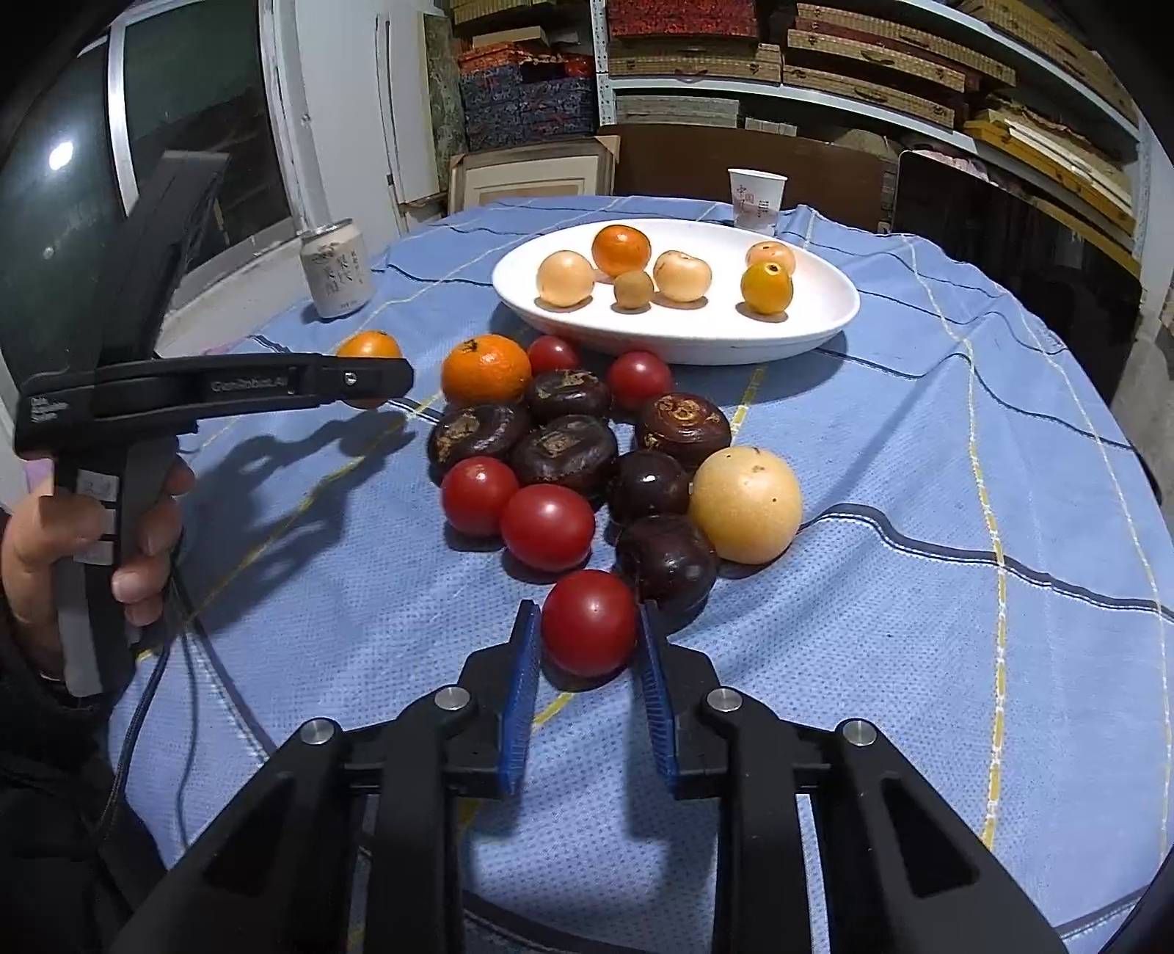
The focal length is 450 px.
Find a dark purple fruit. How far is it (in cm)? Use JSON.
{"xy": [666, 558], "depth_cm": 12.7}
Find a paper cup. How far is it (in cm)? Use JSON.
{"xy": [756, 194], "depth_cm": 41.9}
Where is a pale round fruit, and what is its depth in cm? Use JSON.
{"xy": [748, 501], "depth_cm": 14.0}
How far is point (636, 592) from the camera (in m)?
0.13
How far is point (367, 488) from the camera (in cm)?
19.3
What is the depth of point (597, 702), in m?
0.12
